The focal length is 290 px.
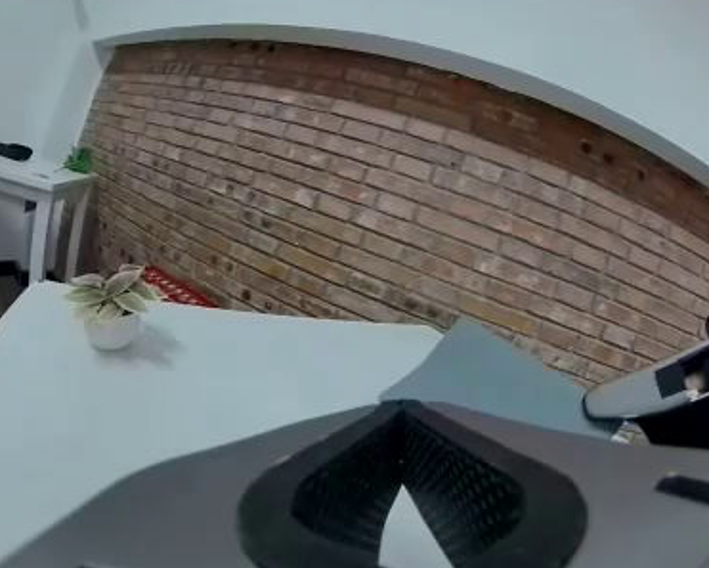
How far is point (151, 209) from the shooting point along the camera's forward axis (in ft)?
3.396

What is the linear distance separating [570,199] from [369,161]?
0.568m

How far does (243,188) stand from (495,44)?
0.843 metres

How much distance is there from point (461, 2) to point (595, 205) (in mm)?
658

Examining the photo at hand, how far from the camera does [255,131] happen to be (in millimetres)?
868

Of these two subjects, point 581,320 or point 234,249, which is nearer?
point 581,320

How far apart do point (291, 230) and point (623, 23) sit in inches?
44.57

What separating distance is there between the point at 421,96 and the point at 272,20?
1.738ft

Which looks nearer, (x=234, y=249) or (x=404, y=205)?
(x=404, y=205)

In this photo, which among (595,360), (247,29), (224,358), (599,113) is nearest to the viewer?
(224,358)

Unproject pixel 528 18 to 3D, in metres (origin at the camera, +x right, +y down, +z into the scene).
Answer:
(0.421, -0.665, 0.465)

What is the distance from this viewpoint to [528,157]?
25.21 inches

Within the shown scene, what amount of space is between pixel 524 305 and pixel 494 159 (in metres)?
0.402

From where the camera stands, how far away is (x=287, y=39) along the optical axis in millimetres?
741

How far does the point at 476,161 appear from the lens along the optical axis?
0.683 m

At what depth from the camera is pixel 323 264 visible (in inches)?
32.91

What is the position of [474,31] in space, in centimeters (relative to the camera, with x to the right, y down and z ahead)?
(28.3, -62.1, 51.5)

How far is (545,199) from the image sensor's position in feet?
2.102

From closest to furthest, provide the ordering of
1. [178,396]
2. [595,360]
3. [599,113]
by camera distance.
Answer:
[178,396], [599,113], [595,360]

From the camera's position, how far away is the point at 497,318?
711mm

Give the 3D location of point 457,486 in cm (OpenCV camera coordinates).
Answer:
(2.9, 6.2, 7.5)

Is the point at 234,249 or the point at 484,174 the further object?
the point at 234,249

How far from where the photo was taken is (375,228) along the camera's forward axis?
0.782 m
